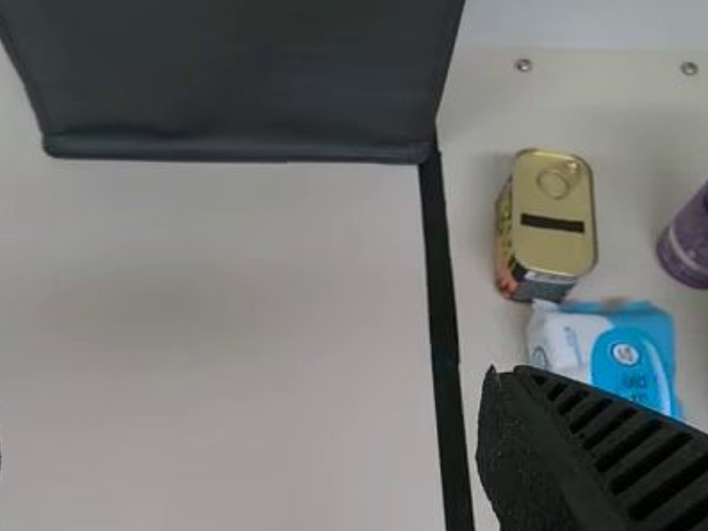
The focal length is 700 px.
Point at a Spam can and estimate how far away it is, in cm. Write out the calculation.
Pixel: (546, 209)
Edge pixels: (498, 226), (594, 226)
Apparent size = 594 - 498 = 96 px
True size ~ 6.2 cm
Depth = focal length * true size / apparent size = 700 * 6.2 / 96 = 45.2 cm
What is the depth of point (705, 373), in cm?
47.1
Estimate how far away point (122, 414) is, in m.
0.45
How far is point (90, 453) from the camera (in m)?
0.44
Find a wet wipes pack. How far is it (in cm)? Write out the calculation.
Pixel: (617, 351)
Edge pixels: (534, 313), (674, 365)
Apparent size = sqrt((674 - 534)**2 + (365 - 313)**2) = 149 px
True size ~ 8.7 cm
Depth = focal length * true size / apparent size = 700 * 8.7 / 149 = 40.9 cm
